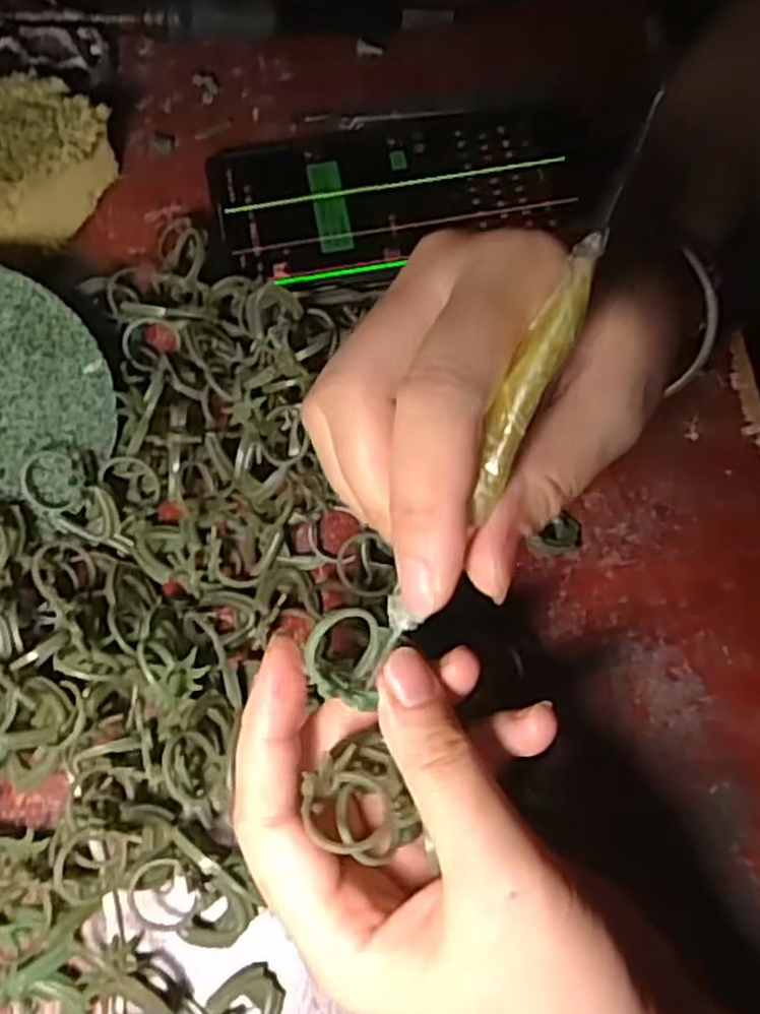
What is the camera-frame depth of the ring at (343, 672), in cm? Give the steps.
Edge pixels: (358, 607), (358, 710)
Real span parallel to the image plane ≈ 2.7 cm
Span in the image = 710 − 607 = 103 px
Focal length ≈ 810 px
Distance from the camera = focal length × real span ÷ span in the image = 810 × 2.7 ÷ 103 = 21.2 cm
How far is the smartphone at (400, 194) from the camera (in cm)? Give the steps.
Edge pixels: (215, 231), (592, 155)
Real span parallel to the image plane ≈ 17.1 cm
Span in the image = √((592 − 215)² + (231 − 155)²) = 385 px
Distance from the camera = focal length × real span ÷ span in the image = 810 × 17.1 ÷ 385 = 36.0 cm
